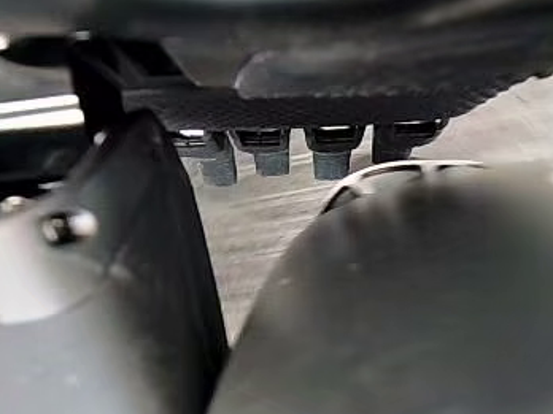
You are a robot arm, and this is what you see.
Input: Could you tell me how far apart the spot at pixel (342, 254) and the spot at pixel (89, 249) really are?
Output: approx. 5.0 centimetres
Input: Check if the spot at pixel (356, 398) is closer to camera than the spot at pixel (189, 126). Return a boolean.
Output: true
Input: Checking: how far is the spot at pixel (332, 254) from my camera right now?
Output: approx. 9.1 centimetres
Input: Out of the spot at pixel (89, 249) and the spot at pixel (342, 254), which is closer in?
Output: the spot at pixel (89, 249)
Input: Find the distance between the spot at pixel (356, 398) and the spot at pixel (399, 267).
Output: approx. 2.7 centimetres
